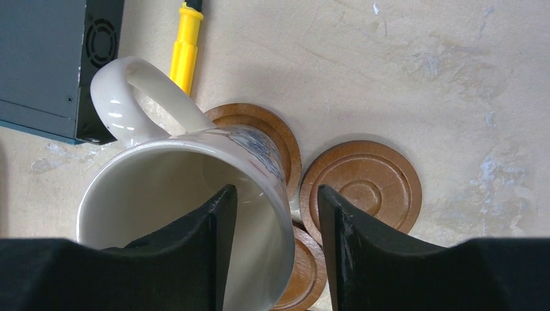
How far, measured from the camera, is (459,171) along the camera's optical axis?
25.4 centimetres

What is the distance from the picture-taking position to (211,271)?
93 mm

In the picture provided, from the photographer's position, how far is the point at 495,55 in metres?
0.23

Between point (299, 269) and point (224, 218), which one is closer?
point (224, 218)

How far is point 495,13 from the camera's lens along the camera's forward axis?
0.22 metres

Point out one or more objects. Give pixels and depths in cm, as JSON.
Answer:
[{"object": "cup", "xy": [188, 194], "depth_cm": 20.6}]

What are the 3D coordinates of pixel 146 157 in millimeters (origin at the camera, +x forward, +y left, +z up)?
(122, 58, 1)

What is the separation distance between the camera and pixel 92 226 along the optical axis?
0.393 feet

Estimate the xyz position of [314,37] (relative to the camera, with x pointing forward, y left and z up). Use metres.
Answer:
(0.232, -0.028, 0.101)

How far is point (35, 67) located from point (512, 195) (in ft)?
1.34

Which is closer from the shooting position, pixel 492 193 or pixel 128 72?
pixel 128 72

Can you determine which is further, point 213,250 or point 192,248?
point 213,250

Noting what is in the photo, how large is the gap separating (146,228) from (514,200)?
30.9cm

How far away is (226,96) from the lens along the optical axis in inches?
9.66

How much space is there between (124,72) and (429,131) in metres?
0.23

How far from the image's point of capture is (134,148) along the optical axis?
0.11 metres

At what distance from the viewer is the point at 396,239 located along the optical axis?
0.08 meters

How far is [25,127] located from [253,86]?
0.18m
